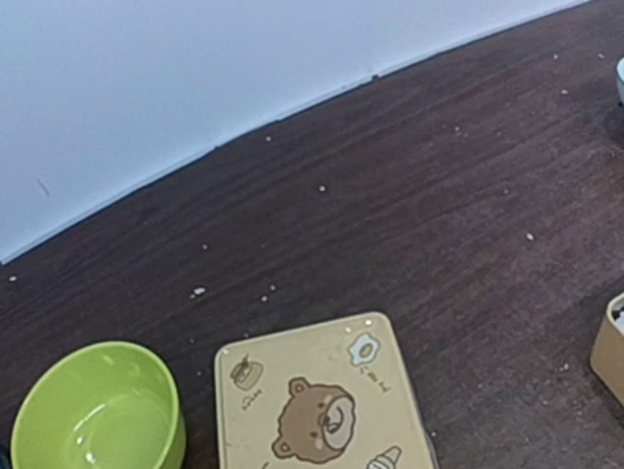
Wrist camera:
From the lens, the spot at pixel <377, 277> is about 14.8in away.
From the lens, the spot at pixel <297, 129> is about 21.4in away.
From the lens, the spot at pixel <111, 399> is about 12.6in away.
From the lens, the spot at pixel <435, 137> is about 19.1in away.
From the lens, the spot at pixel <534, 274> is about 13.7in away.
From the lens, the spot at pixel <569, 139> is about 17.7in away.
